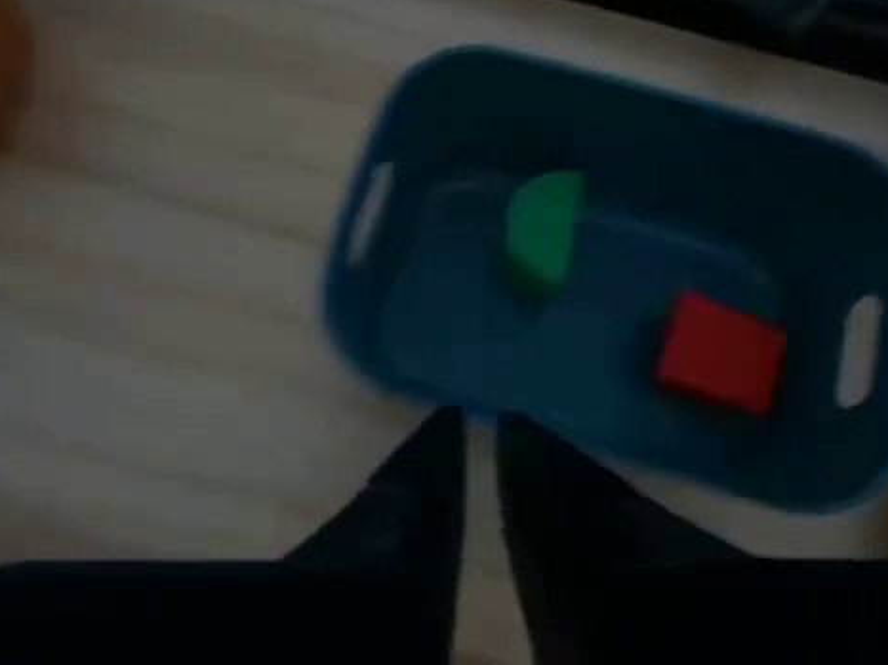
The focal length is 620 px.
Would it be false to say the red cube near column 721, row 351 is to the right of the green half-round block near column 540, row 223 from the camera's view?
No.
In a mirror-image copy of this picture, where would the green half-round block near column 540, row 223 be relative to the red cube near column 721, row 351: right or left?
Right.
